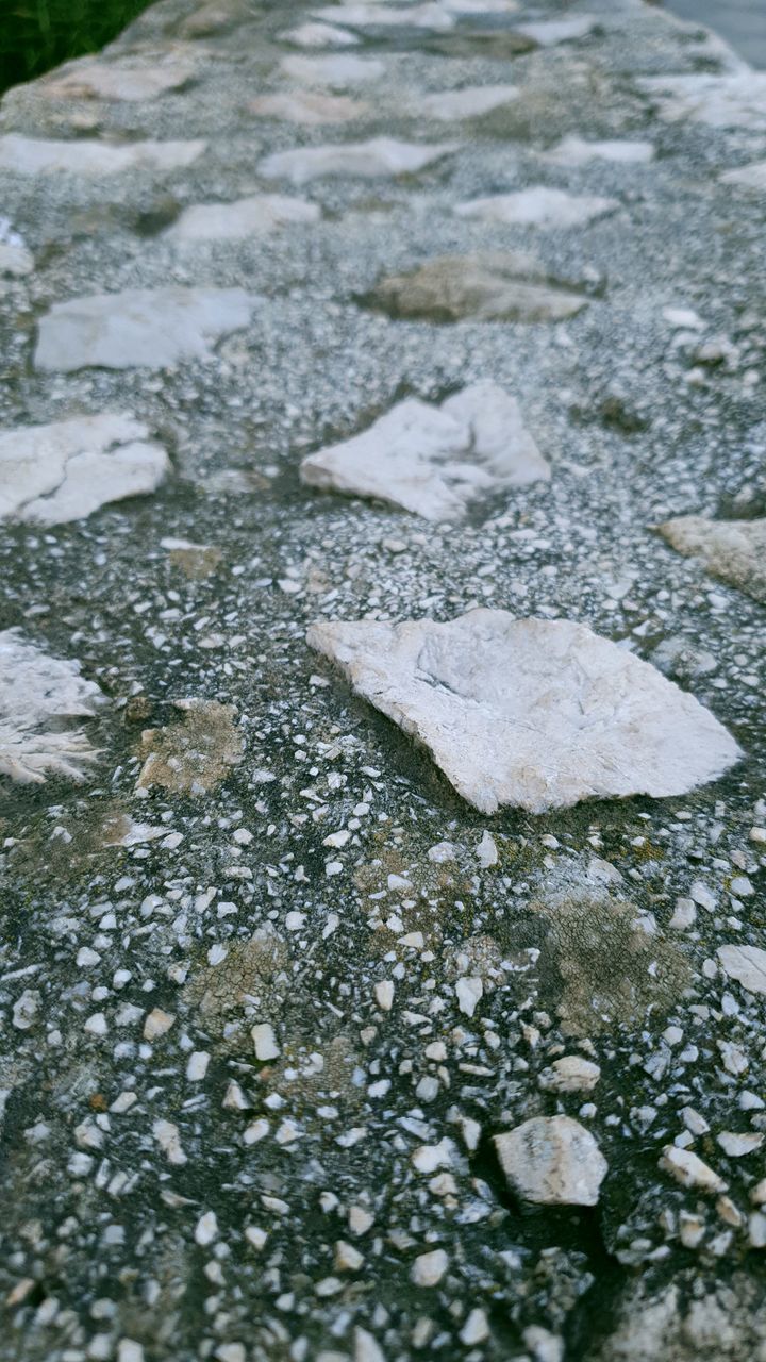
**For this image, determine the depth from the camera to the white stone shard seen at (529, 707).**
roughly 0.399 meters

